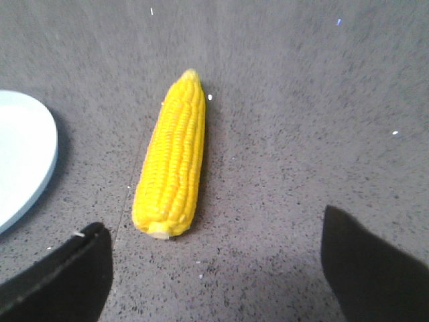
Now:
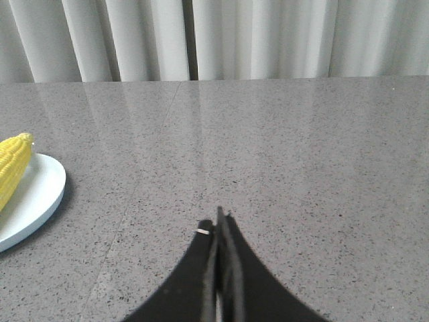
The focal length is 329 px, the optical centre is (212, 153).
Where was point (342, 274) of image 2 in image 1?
hidden
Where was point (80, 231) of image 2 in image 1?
[80, 208]
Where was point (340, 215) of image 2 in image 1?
[395, 197]
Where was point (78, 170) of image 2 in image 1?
[70, 113]
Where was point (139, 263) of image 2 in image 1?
[151, 259]
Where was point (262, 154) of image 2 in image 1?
[298, 93]
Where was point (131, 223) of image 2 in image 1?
hidden
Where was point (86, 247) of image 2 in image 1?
hidden
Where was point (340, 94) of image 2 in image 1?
out of view
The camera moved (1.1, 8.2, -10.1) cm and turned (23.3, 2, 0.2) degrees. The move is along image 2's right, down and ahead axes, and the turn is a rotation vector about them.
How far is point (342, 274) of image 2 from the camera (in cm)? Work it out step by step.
In image 1: hidden, so can't triangulate
Depth ≈ 29.2 cm
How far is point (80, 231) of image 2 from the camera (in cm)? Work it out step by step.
In image 1: (80, 208)
Lens distortion: small
Corrected for the turn = (80, 208) rotated by (-23.3, -2, -0.2) degrees = (42, 368)
Shift in y = 368 - 231 = 137 px
Pixels from centre = 368 - 153 = 215 px
Depth = (focal length * move down - pixels from centre * move ahead) / shift = (329 * 8.2 - 215 * (-10.1)) / 137 = (2697.8 - (-2171.5)) / 137 = 4869.3 / 137 = 35.5 cm
